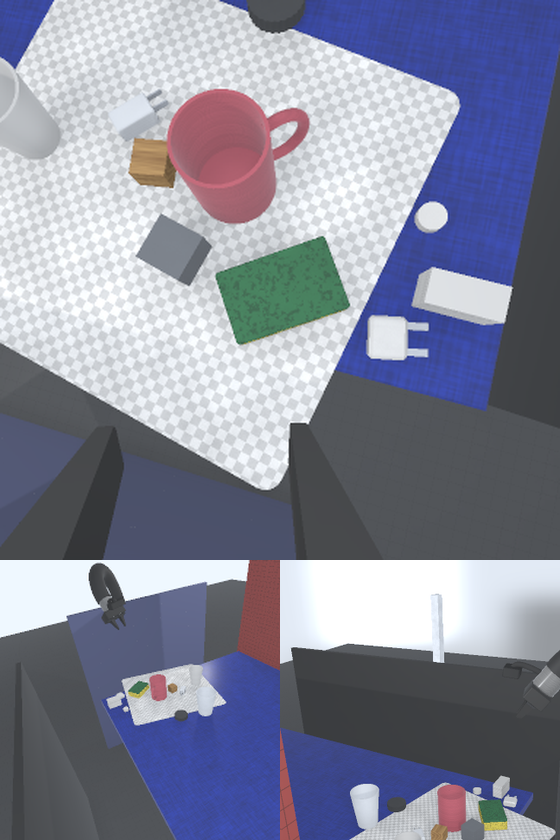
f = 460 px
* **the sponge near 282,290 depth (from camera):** 15.2 in
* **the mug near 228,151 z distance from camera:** 17.1 in
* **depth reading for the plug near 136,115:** 16.4 in
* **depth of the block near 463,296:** 14.7 in
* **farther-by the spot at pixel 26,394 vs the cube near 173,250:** 29.8 in
